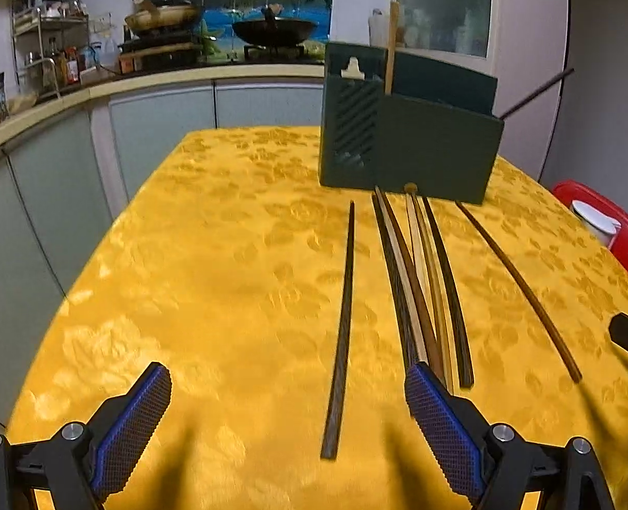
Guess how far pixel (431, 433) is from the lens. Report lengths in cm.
Close to 8.6 centimeters.
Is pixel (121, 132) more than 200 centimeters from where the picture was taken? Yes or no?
no
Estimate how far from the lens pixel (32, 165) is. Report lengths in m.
Roughly 0.538 meters.
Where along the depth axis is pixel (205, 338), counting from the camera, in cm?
I'd estimate 17.4 centimeters.
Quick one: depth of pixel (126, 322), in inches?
Roughly 6.9 inches.
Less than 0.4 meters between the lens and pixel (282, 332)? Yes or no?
yes
